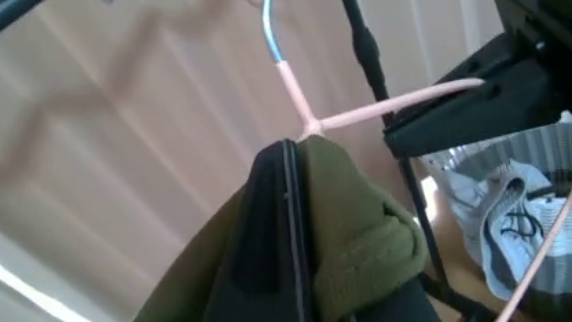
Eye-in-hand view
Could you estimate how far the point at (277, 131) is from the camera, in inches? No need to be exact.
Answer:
35
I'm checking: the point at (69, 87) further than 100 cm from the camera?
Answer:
No.
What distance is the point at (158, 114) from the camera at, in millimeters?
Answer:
701
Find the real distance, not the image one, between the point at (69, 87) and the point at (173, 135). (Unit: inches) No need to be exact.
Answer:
7
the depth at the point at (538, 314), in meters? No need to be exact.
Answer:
1.03
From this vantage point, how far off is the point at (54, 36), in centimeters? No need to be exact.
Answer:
57
